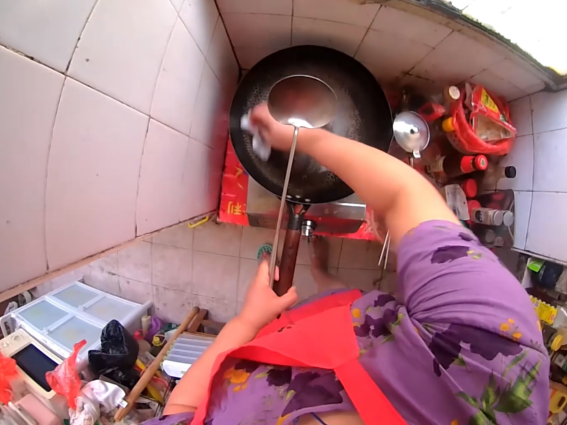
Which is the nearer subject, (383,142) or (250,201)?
(383,142)

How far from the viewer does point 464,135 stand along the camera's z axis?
0.509 m

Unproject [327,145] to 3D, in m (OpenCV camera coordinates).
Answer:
(0.073, -0.112, 0.423)

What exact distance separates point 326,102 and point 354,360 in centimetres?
35.3

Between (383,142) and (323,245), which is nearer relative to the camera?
(383,142)

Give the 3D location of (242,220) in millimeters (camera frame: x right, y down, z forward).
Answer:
(-116, 23, 741)

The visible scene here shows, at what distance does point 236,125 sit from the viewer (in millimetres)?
505

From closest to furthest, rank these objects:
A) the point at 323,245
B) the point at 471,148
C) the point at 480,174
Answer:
the point at 471,148
the point at 480,174
the point at 323,245

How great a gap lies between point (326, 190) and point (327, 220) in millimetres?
119

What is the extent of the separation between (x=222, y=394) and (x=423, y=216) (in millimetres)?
331

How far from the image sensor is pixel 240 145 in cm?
50.8

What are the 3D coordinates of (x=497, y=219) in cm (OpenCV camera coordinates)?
(55.6, 2.7, 51.2)

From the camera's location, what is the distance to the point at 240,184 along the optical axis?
719mm

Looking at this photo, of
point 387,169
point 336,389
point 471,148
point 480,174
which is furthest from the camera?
point 480,174

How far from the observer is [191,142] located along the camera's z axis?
442mm

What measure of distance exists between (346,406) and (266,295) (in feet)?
0.896

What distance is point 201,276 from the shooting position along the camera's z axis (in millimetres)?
1282

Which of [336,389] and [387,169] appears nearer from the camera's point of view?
[336,389]

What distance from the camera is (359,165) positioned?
0.378 meters

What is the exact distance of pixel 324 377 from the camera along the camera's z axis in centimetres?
21.3

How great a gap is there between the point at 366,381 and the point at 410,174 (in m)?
0.268

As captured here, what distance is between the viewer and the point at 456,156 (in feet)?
1.955

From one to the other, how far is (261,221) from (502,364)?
609 millimetres
